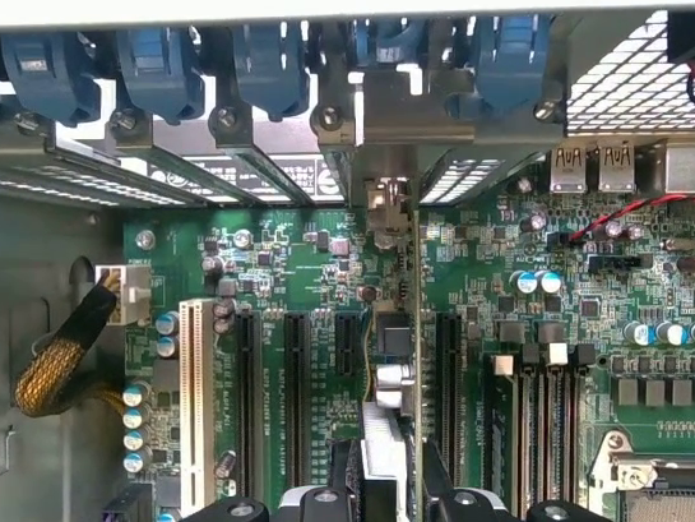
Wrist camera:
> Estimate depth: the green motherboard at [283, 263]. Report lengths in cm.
21cm
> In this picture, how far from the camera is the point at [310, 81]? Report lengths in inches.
4in
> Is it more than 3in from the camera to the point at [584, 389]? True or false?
True
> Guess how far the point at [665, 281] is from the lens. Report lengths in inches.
8in
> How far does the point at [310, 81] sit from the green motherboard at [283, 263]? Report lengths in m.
0.12m
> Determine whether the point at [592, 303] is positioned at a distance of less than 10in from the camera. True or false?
True
